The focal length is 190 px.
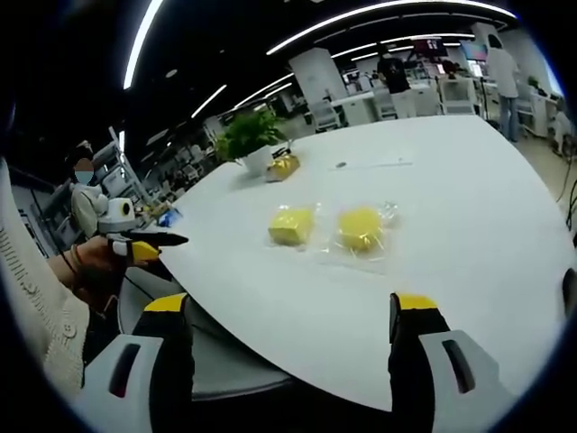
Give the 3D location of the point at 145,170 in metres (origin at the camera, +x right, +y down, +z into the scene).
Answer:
(-4.490, -1.351, 4.558)

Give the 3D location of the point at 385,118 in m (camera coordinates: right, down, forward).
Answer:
(1.566, -1.560, 2.569)

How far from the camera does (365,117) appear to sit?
8.960 ft

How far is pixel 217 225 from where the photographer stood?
67.7 centimetres

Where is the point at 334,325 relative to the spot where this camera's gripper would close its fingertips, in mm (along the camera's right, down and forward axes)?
(50, 101, 101)

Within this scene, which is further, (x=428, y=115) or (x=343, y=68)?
(x=343, y=68)

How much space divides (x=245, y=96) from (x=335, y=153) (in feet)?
18.43

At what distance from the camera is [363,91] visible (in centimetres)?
443.8

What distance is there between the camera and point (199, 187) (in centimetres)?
159.1

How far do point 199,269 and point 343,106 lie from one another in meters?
3.26

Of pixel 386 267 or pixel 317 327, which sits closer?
pixel 317 327

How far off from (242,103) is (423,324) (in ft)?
20.68

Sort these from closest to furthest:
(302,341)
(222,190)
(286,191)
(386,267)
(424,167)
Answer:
1. (302,341)
2. (386,267)
3. (424,167)
4. (286,191)
5. (222,190)

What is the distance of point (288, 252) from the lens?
400 mm

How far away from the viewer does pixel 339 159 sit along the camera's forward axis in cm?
70.2

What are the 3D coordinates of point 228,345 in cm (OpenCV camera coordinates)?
(-10.7, 22.8, 26.0)

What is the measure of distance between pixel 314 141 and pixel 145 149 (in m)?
5.87

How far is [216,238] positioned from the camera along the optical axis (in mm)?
597

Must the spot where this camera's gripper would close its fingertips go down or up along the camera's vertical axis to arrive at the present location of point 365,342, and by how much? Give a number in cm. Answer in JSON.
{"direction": "down", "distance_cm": 10.8}

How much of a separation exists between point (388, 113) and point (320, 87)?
9.848ft

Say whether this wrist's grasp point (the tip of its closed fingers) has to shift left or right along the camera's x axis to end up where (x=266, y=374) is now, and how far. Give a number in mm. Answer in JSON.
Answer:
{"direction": "left", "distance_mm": 44}

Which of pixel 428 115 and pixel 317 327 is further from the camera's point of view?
pixel 428 115

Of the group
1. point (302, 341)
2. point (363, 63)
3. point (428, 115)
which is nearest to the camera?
point (302, 341)

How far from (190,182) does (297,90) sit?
428.2 cm

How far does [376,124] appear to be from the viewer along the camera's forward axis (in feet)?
3.02

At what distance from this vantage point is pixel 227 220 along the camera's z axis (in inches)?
26.48

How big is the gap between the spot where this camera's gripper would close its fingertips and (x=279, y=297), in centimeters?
20.6
